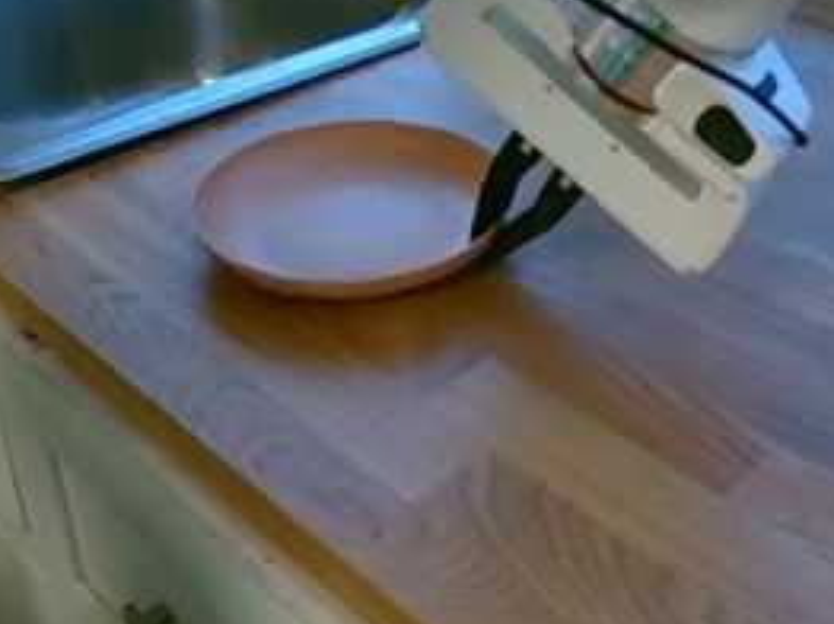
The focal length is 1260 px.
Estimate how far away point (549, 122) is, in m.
0.64
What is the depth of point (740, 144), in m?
0.57
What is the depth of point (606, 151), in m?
0.63
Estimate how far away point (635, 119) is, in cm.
61.5
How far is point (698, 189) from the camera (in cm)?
61.6
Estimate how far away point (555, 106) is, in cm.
63.2
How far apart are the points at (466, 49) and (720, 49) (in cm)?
14.4
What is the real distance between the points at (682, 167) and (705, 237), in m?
0.04
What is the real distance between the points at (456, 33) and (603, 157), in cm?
9.8
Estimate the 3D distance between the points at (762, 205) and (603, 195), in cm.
8.3
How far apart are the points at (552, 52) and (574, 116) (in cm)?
3.4
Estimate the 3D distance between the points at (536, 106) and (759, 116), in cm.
11.8
